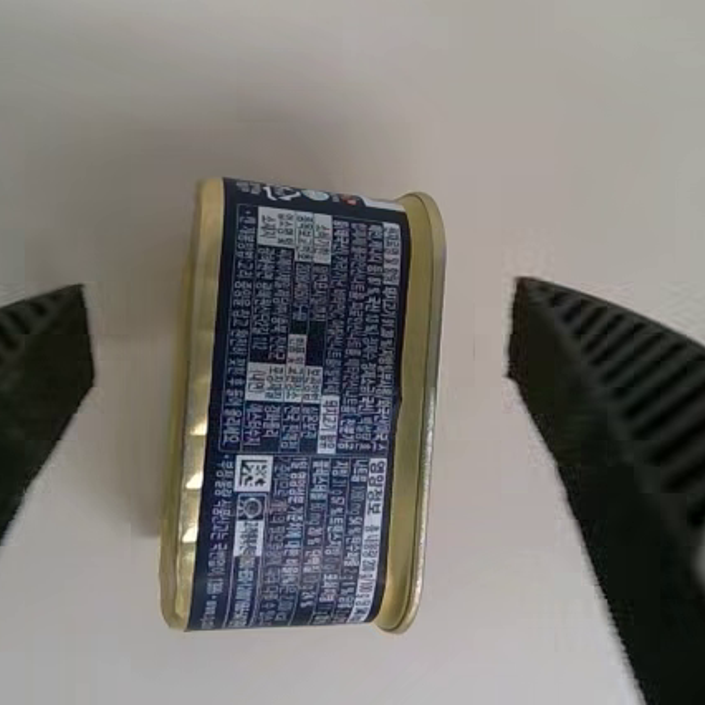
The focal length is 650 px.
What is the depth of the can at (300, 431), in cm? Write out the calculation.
Physical span ≈ 8.8 cm
Endpoints: (285, 626), (319, 192)
Span in the image = √((319 - 285)² + (626 - 192)²) = 435 px
Depth = focal length · physical span / span in the image = 650 · 8.8 / 435 = 13.1 cm
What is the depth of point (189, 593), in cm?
12.3
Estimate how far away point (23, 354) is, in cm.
9.9
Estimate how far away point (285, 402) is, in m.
0.127
